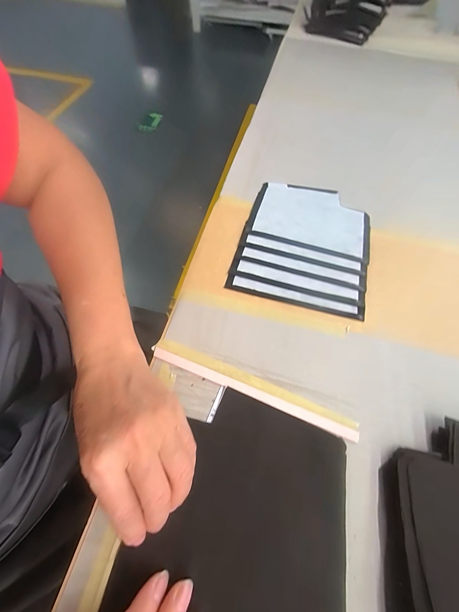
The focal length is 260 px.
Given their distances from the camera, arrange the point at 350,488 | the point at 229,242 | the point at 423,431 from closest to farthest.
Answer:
the point at 350,488
the point at 423,431
the point at 229,242

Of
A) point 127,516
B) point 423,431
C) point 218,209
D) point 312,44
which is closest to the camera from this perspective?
point 127,516

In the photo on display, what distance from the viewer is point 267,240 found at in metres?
0.36

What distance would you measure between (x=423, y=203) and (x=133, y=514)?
2.717 feet

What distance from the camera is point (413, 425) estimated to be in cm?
25.6

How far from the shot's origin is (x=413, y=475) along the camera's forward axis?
220 millimetres

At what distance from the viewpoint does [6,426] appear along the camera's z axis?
0.763 feet

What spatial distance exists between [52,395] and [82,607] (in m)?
0.17

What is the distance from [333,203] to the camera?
0.41m

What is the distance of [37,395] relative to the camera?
0.26 meters

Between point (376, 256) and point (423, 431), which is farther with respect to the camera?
point (376, 256)

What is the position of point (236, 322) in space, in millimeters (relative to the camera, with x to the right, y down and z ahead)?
(8, 20, 304)

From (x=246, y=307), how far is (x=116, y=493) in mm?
210

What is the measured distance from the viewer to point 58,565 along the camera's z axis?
28.0cm

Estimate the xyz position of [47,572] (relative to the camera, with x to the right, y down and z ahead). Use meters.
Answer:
(-0.191, 0.280, 0.275)

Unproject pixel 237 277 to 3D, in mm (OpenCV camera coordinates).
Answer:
(10, -36, 332)

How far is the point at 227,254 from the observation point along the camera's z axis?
350 mm

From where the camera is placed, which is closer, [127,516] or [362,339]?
[127,516]

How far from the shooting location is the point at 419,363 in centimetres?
28.6

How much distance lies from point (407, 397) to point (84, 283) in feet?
1.10

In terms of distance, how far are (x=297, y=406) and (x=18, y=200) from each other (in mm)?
337

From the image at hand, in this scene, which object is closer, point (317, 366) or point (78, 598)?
point (78, 598)

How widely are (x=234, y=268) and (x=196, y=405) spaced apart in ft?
0.56
